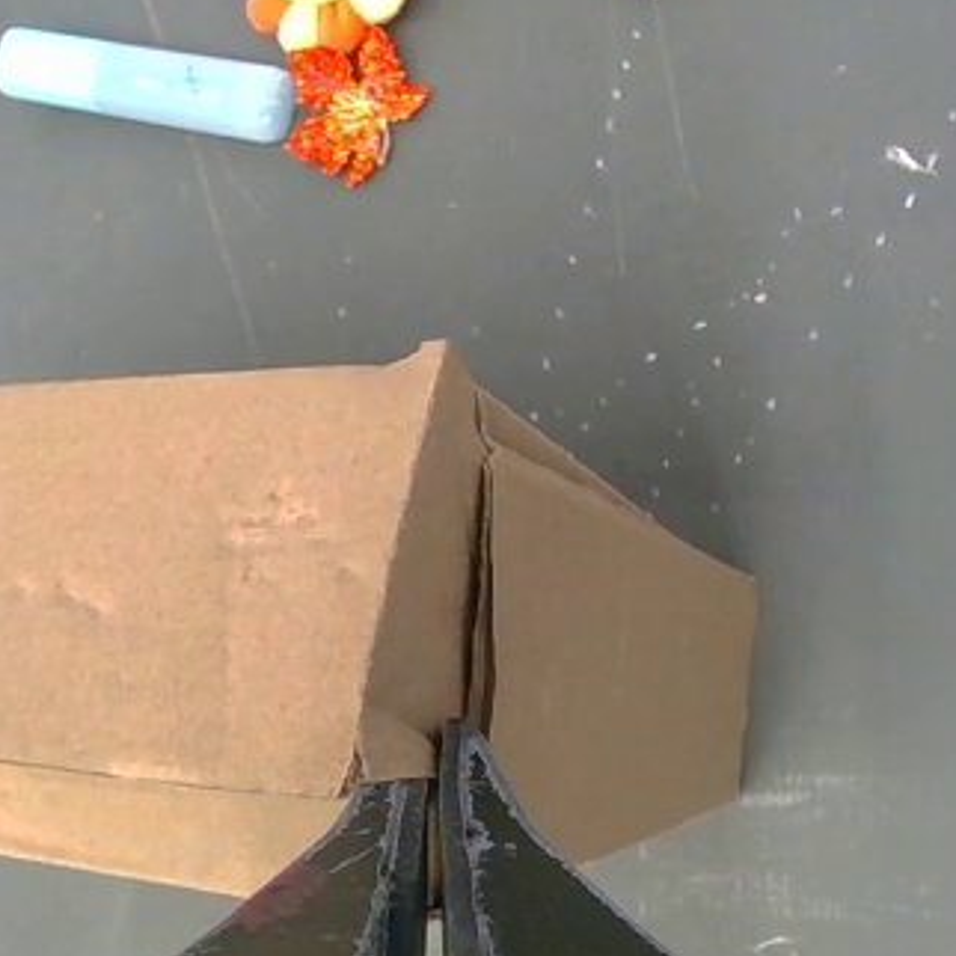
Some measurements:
How much more must the gripper move forward for its fingers to be level with the cardboard near (102, 624)?
0.4 inches.
Give the distance from the end effector fingertips to the blue marker near (90, 75).
Options: 13.1 inches | 19.1 inches
13.1 inches
Check whether the cardboard near (102, 624) lies right of the TCP.
Options: No | Yes
No
